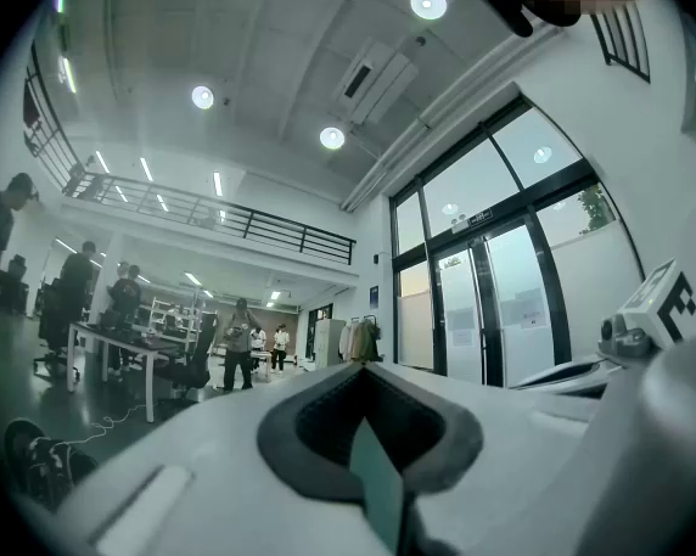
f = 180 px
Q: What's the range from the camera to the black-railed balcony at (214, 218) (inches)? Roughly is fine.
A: About 129 inches
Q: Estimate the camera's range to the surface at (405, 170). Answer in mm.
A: About 3280 millimeters
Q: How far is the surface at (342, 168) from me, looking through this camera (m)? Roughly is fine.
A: About 4.59 meters
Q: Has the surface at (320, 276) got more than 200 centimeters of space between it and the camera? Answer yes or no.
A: Yes
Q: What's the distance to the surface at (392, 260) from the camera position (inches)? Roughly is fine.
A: About 140 inches
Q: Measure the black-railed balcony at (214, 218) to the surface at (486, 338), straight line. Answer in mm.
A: About 5033 millimeters
